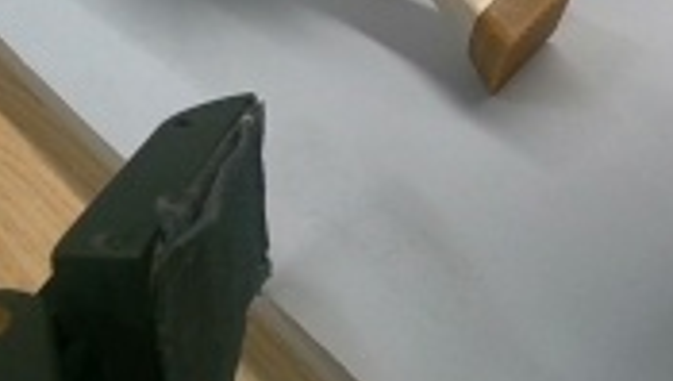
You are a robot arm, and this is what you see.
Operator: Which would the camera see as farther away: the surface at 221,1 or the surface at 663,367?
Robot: the surface at 221,1
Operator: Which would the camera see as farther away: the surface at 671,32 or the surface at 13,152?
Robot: the surface at 13,152
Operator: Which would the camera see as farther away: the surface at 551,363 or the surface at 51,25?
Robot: the surface at 51,25
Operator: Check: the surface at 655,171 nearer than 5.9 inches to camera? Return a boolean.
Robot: true
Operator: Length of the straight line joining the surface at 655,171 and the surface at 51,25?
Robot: 3.9 inches
